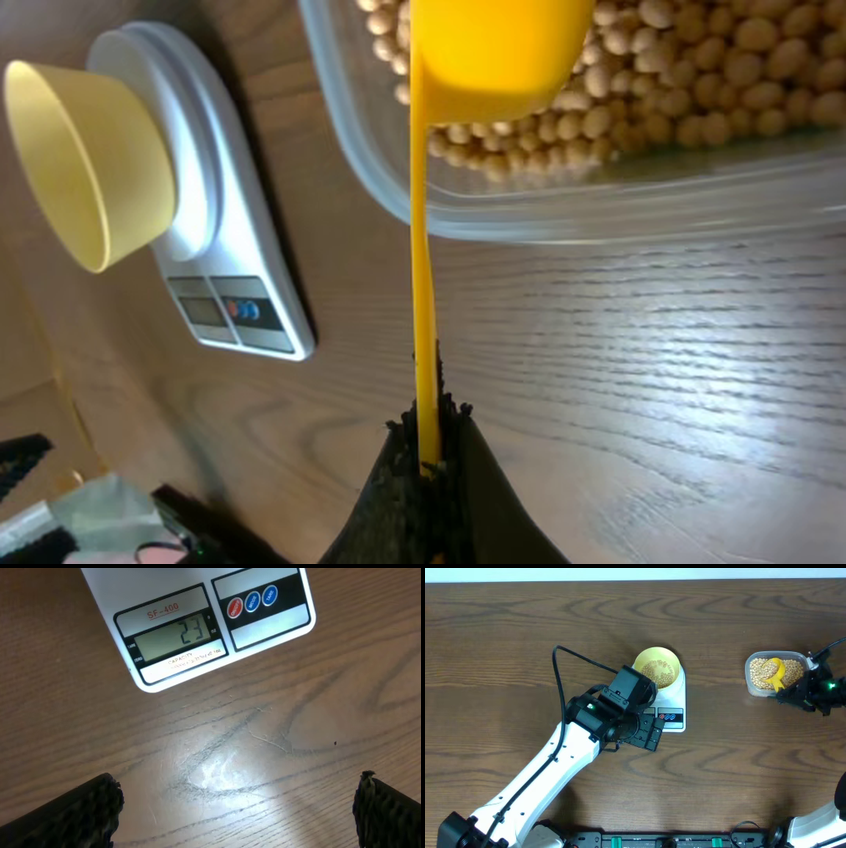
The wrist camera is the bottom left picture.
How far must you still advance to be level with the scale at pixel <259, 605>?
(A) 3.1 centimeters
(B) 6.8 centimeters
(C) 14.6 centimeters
(C) 14.6 centimeters
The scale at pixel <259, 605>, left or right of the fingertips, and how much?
Right by 1.4 centimeters.
